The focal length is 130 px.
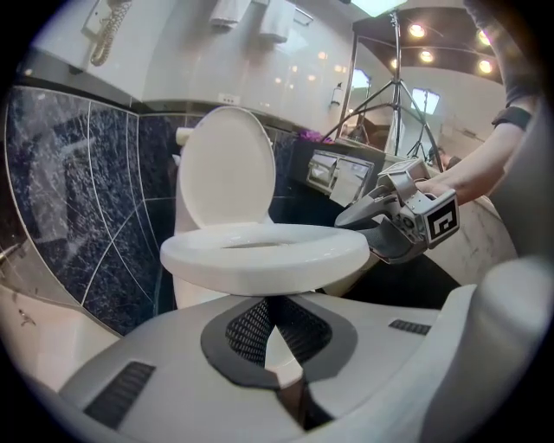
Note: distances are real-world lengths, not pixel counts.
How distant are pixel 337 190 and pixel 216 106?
26.02 inches

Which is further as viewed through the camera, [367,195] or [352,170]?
[352,170]

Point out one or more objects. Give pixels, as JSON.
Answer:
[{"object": "bowl", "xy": [195, 289]}]

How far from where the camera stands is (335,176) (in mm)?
514

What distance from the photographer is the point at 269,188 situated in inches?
20.95

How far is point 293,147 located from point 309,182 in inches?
10.26

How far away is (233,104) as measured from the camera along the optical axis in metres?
0.481

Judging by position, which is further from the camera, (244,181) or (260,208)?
(260,208)

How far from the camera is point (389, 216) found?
0.543 ft

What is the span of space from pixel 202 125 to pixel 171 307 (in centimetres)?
84.9

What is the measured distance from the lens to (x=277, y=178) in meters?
0.802

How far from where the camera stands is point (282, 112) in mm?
597

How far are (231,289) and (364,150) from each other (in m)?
0.556

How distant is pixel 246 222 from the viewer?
1.726 ft

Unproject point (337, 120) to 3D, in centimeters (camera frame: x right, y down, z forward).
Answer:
(44.9, -71.6, 74.7)

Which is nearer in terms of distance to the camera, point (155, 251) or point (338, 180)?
point (338, 180)

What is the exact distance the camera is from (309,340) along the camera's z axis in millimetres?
65

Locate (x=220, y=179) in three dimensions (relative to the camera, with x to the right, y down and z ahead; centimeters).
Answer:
(-19.2, -14.7, 43.6)
